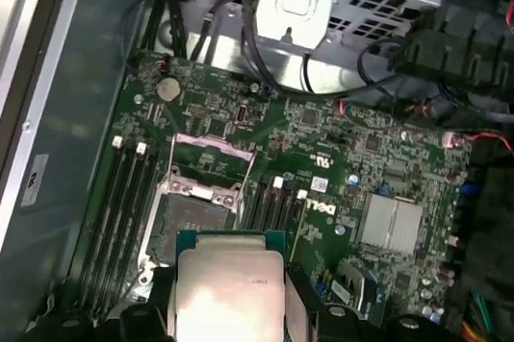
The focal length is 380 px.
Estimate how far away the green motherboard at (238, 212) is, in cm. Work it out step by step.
Real size ≈ 29.8 cm
Opposite edges: (97, 175), (439, 265)
Size in the image = √((439 - 97)² + (265 - 175)²) = 354 px
Distance = focal length × real size / size in the image = 380 × 29.8 / 354 = 32.0 cm
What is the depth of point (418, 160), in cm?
32.5
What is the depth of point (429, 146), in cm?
32.6
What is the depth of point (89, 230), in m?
0.322
